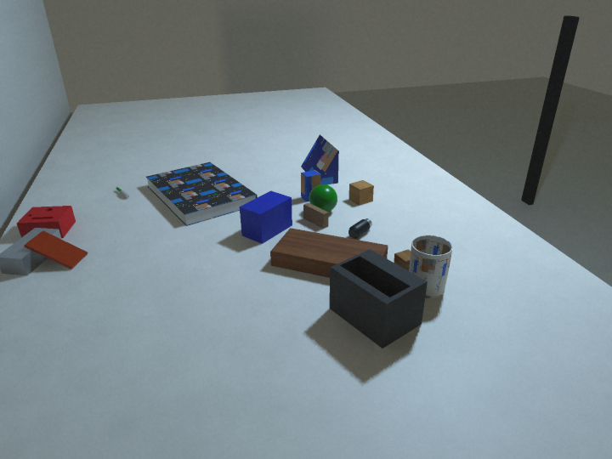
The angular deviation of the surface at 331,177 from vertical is 0 degrees.
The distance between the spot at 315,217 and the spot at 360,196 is 12.6 centimeters.
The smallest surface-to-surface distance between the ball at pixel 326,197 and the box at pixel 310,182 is 2.6 centimeters.
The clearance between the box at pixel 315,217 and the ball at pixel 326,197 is 0.9 centimeters.
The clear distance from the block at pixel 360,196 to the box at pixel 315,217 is 11.1 centimeters.
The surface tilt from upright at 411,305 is 0 degrees.
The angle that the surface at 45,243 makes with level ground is 27 degrees.
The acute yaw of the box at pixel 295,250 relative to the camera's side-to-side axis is 21 degrees.
